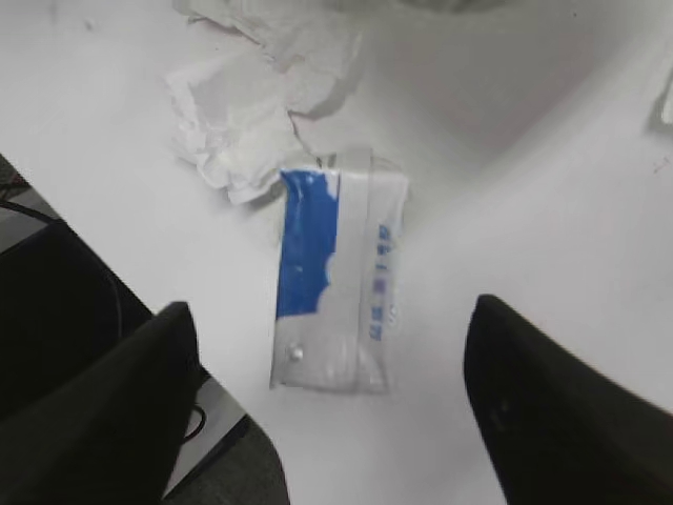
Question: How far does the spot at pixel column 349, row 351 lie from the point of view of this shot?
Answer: roughly 143 millimetres

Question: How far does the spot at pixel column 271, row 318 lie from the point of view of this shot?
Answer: roughly 250 millimetres

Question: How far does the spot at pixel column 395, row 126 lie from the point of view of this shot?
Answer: roughly 237 millimetres

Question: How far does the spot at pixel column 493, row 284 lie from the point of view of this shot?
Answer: roughly 240 millimetres

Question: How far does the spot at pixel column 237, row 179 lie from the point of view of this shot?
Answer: roughly 220 millimetres

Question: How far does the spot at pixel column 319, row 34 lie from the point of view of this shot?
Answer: roughly 222 millimetres

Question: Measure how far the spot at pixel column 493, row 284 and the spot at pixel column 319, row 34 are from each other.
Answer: roughly 137 millimetres

